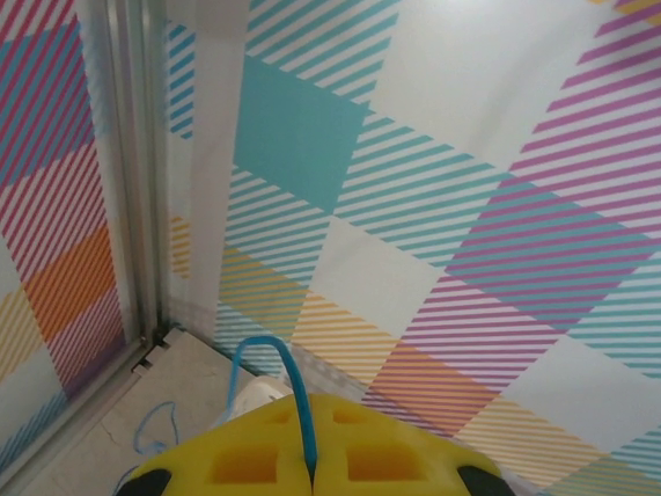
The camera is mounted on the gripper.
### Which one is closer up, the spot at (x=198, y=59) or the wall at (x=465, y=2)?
The wall at (x=465, y=2)

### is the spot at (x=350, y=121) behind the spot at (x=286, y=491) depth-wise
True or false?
True

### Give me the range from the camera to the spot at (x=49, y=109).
28.1 centimeters

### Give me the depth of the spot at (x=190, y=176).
37.5 centimeters

